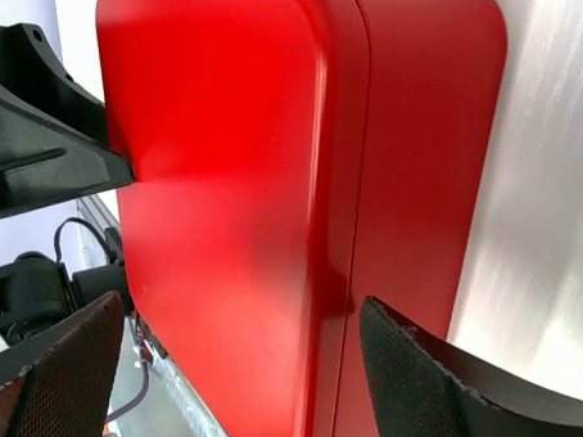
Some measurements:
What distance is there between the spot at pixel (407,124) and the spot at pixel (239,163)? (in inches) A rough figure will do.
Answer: 2 inches
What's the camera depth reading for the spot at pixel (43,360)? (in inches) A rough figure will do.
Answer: 3 inches
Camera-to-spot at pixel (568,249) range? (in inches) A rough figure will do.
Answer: 6 inches
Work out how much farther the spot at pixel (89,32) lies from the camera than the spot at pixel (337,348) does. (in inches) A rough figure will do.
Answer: 15 inches
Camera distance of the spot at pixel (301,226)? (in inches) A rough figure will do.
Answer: 5 inches
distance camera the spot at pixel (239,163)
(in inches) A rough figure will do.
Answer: 6 inches
